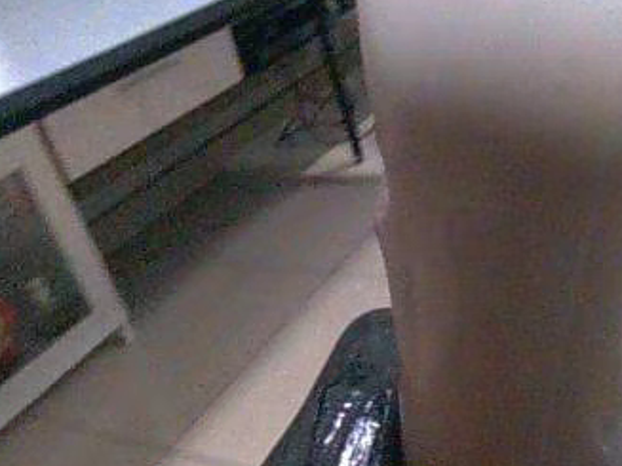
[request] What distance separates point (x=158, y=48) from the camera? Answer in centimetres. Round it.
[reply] That's 74 centimetres.
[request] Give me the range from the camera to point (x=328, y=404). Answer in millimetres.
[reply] 69 millimetres.
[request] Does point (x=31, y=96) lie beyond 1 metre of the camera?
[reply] No
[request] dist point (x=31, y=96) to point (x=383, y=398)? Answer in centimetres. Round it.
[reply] Around 62 centimetres, point to point.
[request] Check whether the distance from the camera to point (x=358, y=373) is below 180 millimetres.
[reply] Yes
